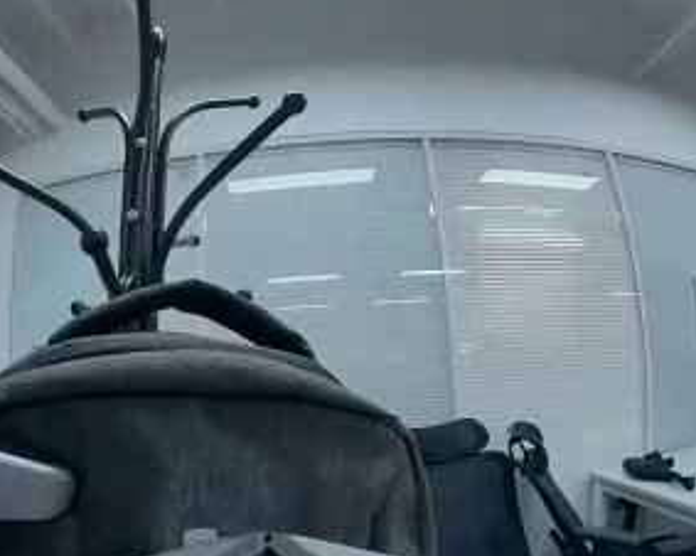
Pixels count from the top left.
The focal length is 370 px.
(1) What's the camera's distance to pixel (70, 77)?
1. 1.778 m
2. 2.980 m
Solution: 1.
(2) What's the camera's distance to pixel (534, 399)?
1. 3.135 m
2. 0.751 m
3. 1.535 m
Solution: 3.
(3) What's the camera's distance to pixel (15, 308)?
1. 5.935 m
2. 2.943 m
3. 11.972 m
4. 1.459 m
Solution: 4.
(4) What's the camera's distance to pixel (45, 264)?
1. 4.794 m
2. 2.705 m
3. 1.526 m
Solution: 3.
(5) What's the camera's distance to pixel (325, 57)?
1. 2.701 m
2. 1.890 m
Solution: 2.
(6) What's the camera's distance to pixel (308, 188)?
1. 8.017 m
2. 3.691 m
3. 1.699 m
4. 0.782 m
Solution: 3.
